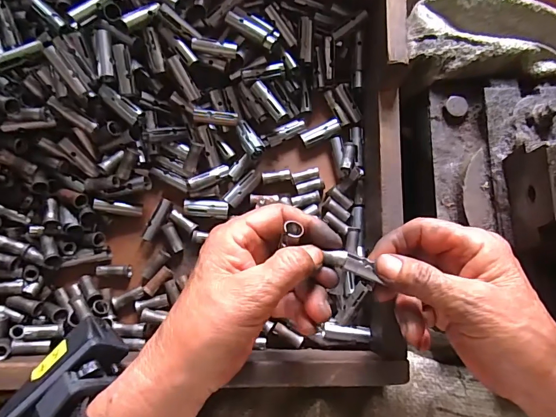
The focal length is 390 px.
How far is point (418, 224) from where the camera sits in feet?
0.814

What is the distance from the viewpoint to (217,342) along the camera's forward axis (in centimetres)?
20.7

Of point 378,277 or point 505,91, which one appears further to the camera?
point 505,91

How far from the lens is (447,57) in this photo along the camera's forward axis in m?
0.321

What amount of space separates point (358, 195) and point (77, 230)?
0.761 ft

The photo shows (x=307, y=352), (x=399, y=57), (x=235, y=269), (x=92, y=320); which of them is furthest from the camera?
(x=307, y=352)

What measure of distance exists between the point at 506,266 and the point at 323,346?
0.160 m

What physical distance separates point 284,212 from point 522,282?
143mm

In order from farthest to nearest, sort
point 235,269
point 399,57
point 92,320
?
1. point 399,57
2. point 92,320
3. point 235,269

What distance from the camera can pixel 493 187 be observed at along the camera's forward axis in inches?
11.77

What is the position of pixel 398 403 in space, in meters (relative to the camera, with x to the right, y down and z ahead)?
(0.096, 0.153, 0.309)

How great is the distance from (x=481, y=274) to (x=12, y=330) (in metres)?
0.326

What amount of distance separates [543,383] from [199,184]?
0.868ft

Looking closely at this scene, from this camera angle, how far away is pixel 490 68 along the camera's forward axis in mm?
315

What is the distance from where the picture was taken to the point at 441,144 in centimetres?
32.7

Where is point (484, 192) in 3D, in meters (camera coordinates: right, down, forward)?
(0.165, -0.013, 0.304)

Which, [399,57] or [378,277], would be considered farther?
[399,57]

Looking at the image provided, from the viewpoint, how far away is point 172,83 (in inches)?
12.95

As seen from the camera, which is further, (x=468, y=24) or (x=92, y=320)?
(x=468, y=24)

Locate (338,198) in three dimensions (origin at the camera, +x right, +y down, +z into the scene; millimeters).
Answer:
(54, -9, 341)

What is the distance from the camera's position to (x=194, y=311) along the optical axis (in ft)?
0.703

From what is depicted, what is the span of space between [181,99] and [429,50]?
0.707ft

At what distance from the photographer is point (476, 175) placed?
1.006 ft
